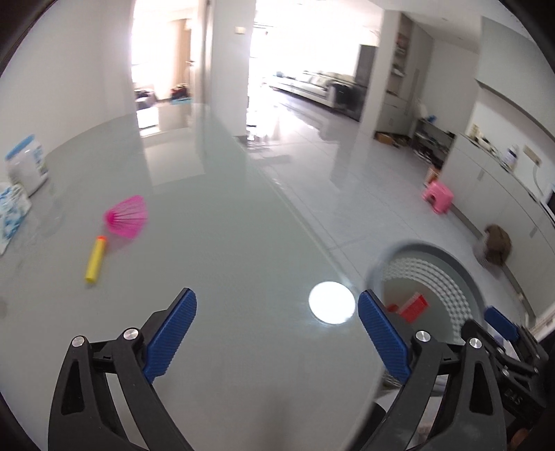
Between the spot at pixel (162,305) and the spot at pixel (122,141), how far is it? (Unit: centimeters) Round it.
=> 57 centimeters
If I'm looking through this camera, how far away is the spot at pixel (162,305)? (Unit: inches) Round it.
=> 7 inches
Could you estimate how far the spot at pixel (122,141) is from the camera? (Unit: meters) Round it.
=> 0.46 meters
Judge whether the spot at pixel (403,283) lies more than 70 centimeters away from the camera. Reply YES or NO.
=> NO
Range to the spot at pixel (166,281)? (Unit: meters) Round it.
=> 0.20 meters
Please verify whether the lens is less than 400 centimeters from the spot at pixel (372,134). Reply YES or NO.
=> YES
